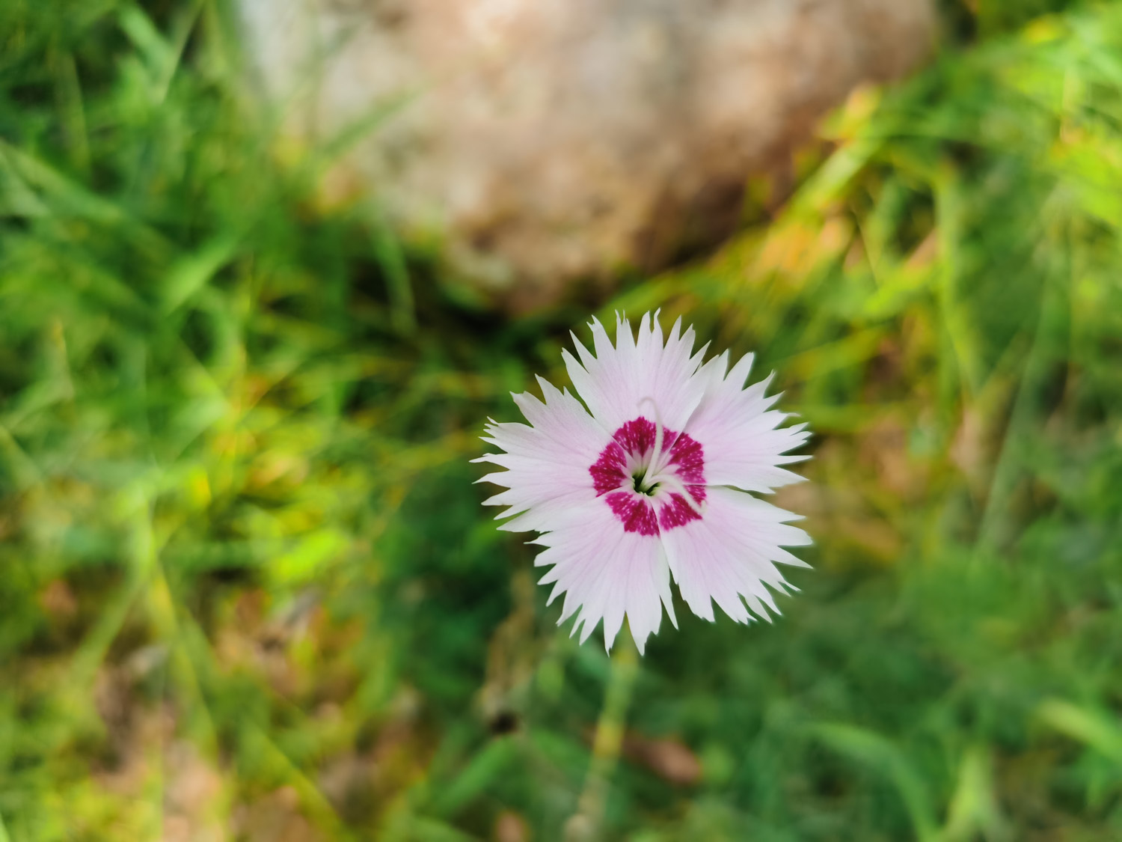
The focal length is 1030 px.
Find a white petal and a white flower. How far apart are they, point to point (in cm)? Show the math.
White petal: at (606, 574), depth ≈ 9.6 cm
White flower: at (650, 482), depth ≈ 9.7 cm
Offset across the image ≈ 1.0 cm
Depth offset = 9.7 - 9.6 = 0.1 cm
Total distance = √(offset across the image² + depth offset²) = √(1.0² + 0.1²) = 1.0 cm
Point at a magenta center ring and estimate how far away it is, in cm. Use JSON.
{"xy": [651, 477], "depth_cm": 9.7}
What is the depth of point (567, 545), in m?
0.10
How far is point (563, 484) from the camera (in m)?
0.10
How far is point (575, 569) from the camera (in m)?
0.10
